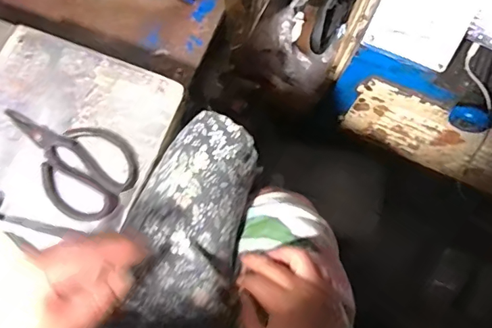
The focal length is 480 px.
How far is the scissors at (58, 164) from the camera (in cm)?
53.3
